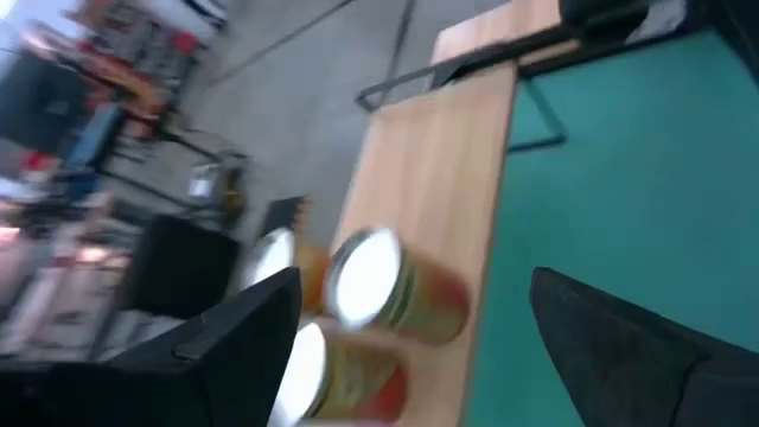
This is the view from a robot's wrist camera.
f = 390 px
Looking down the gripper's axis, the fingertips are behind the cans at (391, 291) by 0.113 meters.
